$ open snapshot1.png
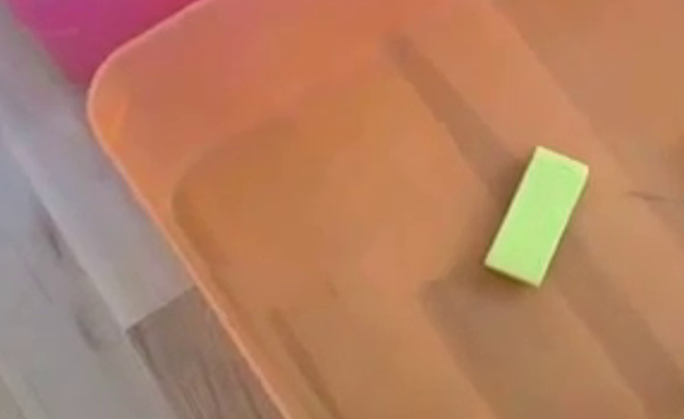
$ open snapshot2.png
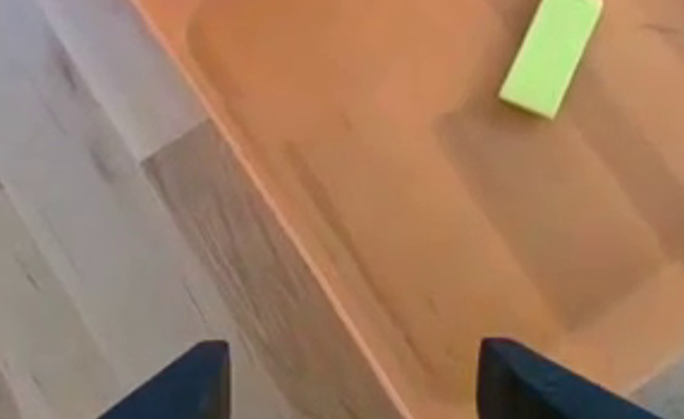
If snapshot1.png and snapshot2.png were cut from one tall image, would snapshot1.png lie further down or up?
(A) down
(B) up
(B)
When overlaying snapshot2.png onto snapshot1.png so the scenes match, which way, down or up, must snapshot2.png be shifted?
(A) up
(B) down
(B)
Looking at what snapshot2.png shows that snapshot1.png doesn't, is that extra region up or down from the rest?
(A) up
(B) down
(B)
